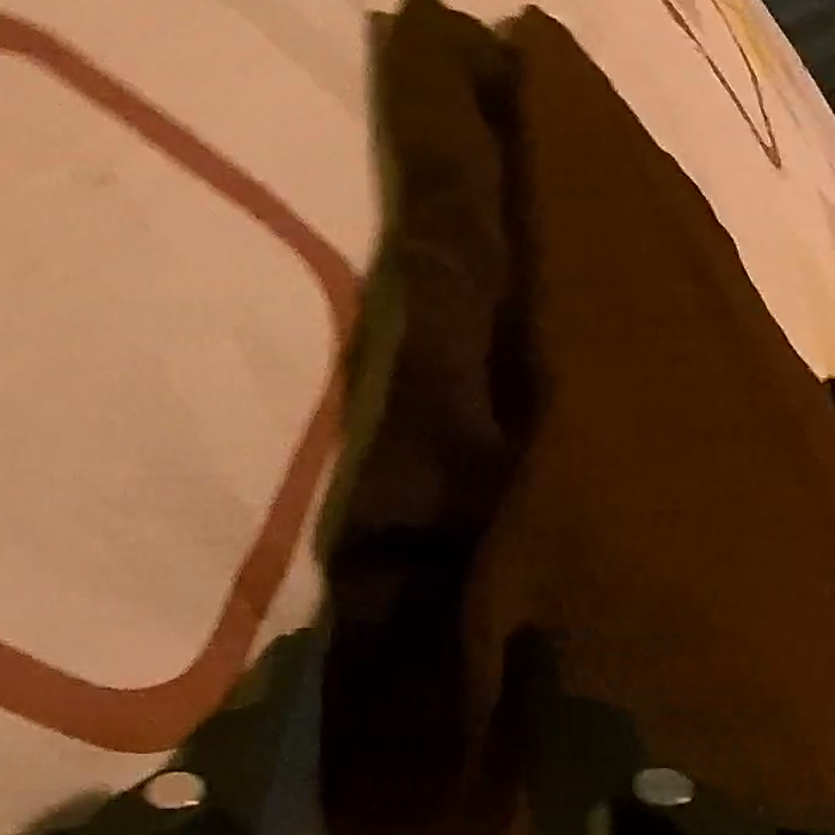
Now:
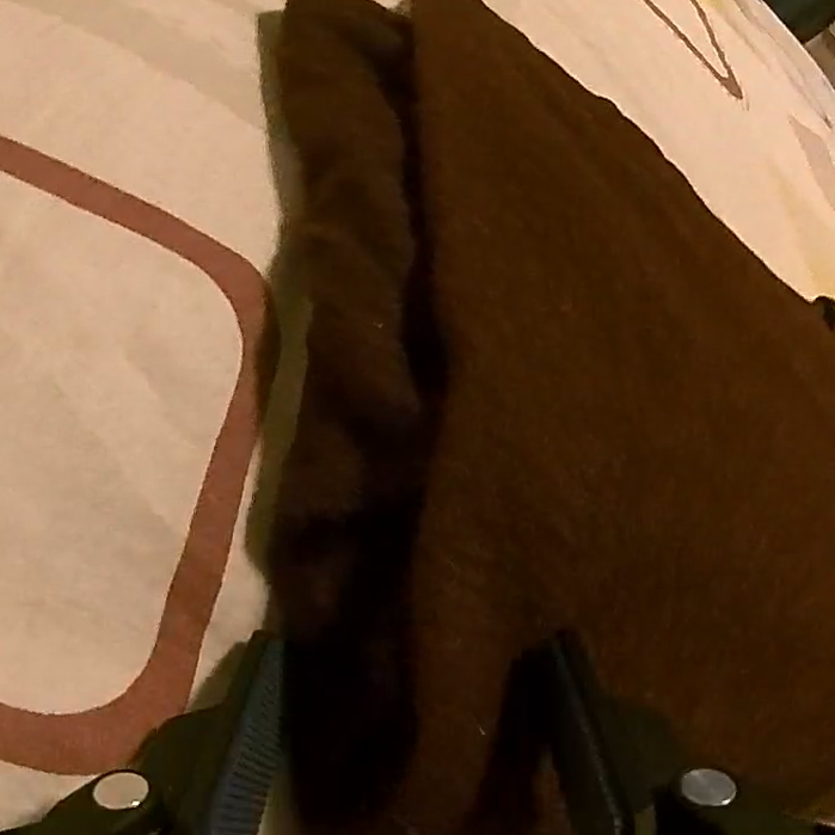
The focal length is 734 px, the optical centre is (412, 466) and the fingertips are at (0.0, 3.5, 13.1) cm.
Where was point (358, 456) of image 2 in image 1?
[439, 473]
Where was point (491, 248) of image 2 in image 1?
[581, 293]
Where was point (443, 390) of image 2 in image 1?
[528, 424]
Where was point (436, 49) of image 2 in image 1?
[541, 84]
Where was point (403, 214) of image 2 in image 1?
[499, 243]
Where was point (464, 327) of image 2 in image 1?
[553, 368]
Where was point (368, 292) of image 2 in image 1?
[467, 317]
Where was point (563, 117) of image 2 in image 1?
[638, 169]
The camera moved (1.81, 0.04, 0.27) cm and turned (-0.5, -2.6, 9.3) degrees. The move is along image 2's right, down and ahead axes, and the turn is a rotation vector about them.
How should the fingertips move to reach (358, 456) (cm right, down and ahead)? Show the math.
In image 1: (439, 473)
Lens distortion: small
Corrected for the turn = (439, 473) rotated by (0.5, 2.6, -9.3) degrees = (473, 459)
Disparity in x = 473 - 358 = 115 px
Pixels from centre = 473 - 412 = 61 px
Depth = (focal length × move right - pixels from centre × move ahead) / disparity = (734 × 1.81 - 61 × 0.27) / 115 = (1328.54 - 16.47) / 115 = 1312.07 / 115 = 11.4 cm
Right of the camera = (x - centre x) × depth / focal length = (358 - 412) × 11.4 / 734 = -0.8 cm
Down from the camera = (y - centre y) × depth / focal length = (456 - 466) × 11.4 / 734 = -0.2 cm
Offset = (right, down, depth) - fingertips = (-0.8, -0.2, 11.4) - (0.0, 3.5, 13.1) = (-0.8, -3.7, -1.7) cm
If I closed now, would that point be between the fingertips? no
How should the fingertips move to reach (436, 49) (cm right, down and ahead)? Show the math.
In image 1: (541, 84)
Lens distortion: noticeable, but triangulation still works here
Corrected for the turn = (541, 84) rotated by (0.5, 2.6, -9.3) degrees = (511, 54)
Disparity in x = 511 - 436 = 75 px
Pixels from centre = 511 - 412 = 99 px
Depth = (focal length × move right - pixels from centre × move ahead) / disparity = (734 × 1.81 - 99 × 0.27) / 75 = (1328.54 - 26.73) / 75 = 1301.81 / 75 = 17.4 cm
Right of the camera ≈ 0.6 cm
Down from the camera ≈ -11.2 cm
Offset = (right, down, depth) - fingertips = (0.6, -11.2, 17.4) - (0.0, 3.5, 13.1) = (0.6, -14.7, 4.3) cm
If I closed now, would that point be between the fingertips? no
